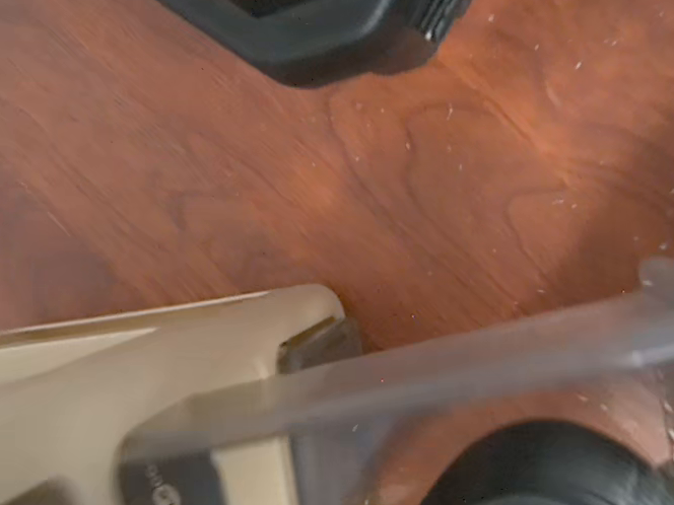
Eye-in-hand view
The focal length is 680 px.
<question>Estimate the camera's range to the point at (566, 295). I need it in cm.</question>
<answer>The depth is 24.5 cm.</answer>
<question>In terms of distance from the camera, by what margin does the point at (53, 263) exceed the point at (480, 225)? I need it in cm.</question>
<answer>Around 5.5 cm, I think.</answer>
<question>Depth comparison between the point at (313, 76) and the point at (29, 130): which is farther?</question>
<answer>the point at (29, 130)</answer>
